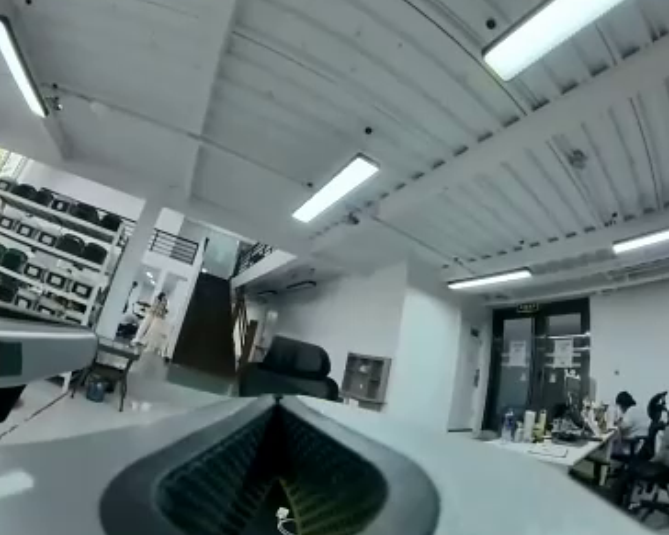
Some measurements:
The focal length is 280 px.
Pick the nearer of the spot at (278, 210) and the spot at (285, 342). That's the spot at (285, 342).
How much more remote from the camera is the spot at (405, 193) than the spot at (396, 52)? 118 centimeters, approximately.
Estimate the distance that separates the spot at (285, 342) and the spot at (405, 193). My estimate is 190 centimeters.
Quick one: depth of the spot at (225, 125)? I'd say 213 centimeters.
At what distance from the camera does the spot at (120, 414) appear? That's 197 centimeters.
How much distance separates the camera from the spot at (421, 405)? The spot at (421, 405) sits about 367 centimeters away.
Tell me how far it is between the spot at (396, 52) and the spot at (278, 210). About 239 centimeters apart.
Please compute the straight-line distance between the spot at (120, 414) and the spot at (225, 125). approx 286 centimeters
